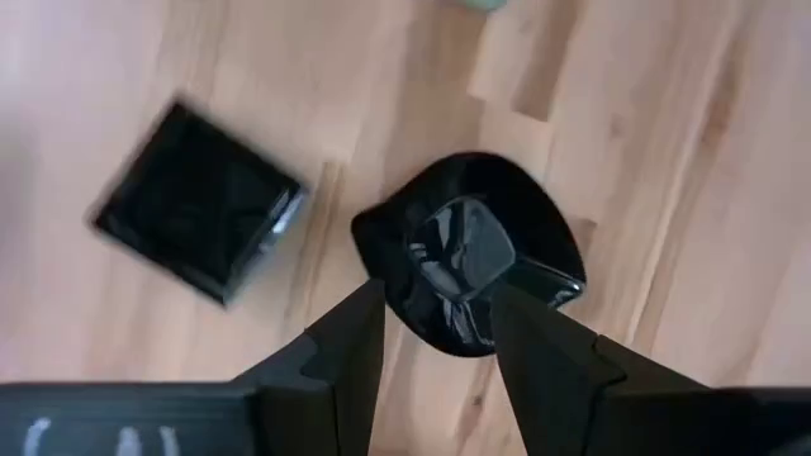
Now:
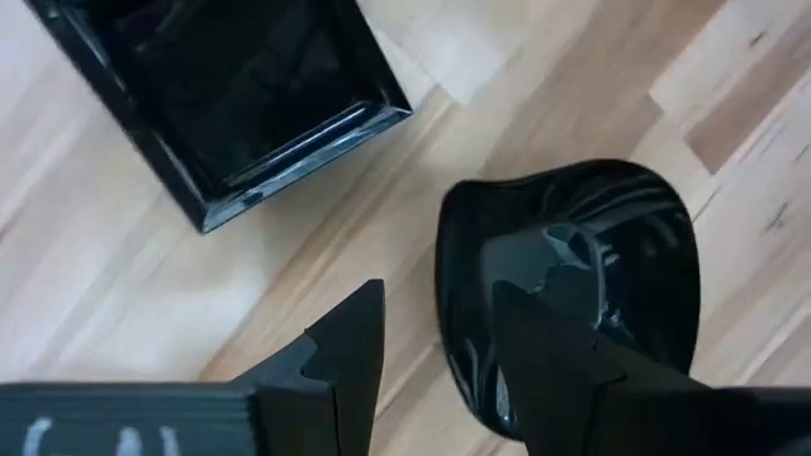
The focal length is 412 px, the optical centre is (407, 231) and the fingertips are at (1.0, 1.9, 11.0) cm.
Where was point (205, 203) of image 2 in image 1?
[221, 291]
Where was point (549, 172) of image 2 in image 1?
[417, 177]
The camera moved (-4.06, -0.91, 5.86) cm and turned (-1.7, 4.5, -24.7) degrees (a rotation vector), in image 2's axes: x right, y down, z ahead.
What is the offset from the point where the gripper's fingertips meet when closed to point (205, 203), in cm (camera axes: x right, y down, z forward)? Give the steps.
Same point in image 1: (221, 291)
Lens distortion: small
With the camera's turn undone = (221, 291) rotated by (1.7, -4.5, 24.7) degrees = (176, 188)
Disparity in x = 176 − 205 = -29 px
Pixels from centre = 176 − 407 = -231 px
Depth = (focal length × move right − pixels from centre × move ahead) / disparity = (412 × (-4.06) − (-231) × 5.86) / (-29) = (-1672.72 − (-1353.66)) / (-29) = -319.06 / (-29) = 11.0 cm
Right of the camera = (x − centre x) × depth / focal length = (205 − 407) × 11.0 / 412 = -5.4 cm
Down from the camera = (y − centre y) × depth / focal length = (203 − 231) × 11.0 / 412 = -0.7 cm
From the fingertips = (right, down, depth) − fingertips = (-5.4, -0.7, 11.0) − (1.0, 1.9, 11.0) = (-6.4, -2.6, 0.0) cm
If I closed now, would that point be between the fingertips? no
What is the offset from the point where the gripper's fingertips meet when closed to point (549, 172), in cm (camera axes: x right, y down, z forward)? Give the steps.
Same point in image 1: (417, 177)
Lens distortion: small
With the camera's turn undone = (417, 177) rotated by (1.7, -4.5, 24.7) degrees = (410, 167)
Disparity in x = 410 − 549 = -139 px
Pixels from centre = 410 − 407 = 3 px
Depth = (focal length × move right − pixels from centre × move ahead) / disparity = (412 × (-4.06) − 3 × 5.86) / (-139) = (-1672.72 − 17.58) / (-139) = -1690.3 / (-139) = 12.2 cm
Right of the camera = (x − centre x) × depth / focal length = (549 − 407) × 12.2 / 412 = 4.2 cm
Down from the camera = (y − centre y) × depth / focal length = (172 − 231) × 12.2 / 412 = -1.7 cm
From the fingertips = (right, down, depth) − fingertips = (4.2, -1.7, 12.2) − (1.0, 1.9, 11.0) = (3.2, -3.6, 1.2) cm
If I closed now, would that point be between the fingertips? no
